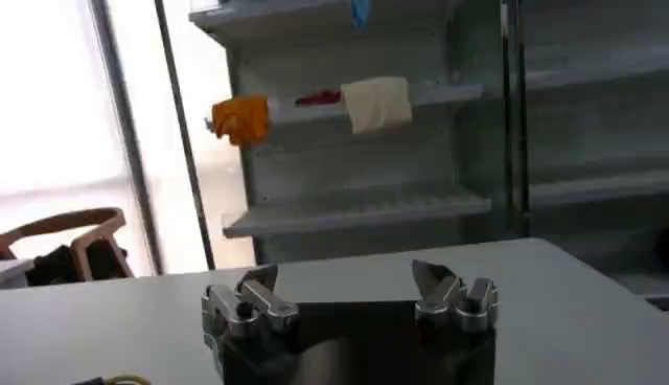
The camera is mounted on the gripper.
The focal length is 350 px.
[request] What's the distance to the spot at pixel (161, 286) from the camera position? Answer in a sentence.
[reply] In camera coordinates, the spot at pixel (161, 286) has a depth of 60.7 cm.
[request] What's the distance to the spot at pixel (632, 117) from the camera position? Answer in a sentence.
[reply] In camera coordinates, the spot at pixel (632, 117) has a depth of 136.8 cm.
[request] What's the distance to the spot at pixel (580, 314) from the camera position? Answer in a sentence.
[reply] In camera coordinates, the spot at pixel (580, 314) has a depth of 37.2 cm.
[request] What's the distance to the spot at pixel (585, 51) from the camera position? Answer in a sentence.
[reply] In camera coordinates, the spot at pixel (585, 51) has a depth of 133.3 cm.
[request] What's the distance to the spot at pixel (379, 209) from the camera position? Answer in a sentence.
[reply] In camera coordinates, the spot at pixel (379, 209) has a depth of 117.8 cm.
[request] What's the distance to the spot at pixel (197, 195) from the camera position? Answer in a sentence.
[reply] In camera coordinates, the spot at pixel (197, 195) has a depth of 108.0 cm.
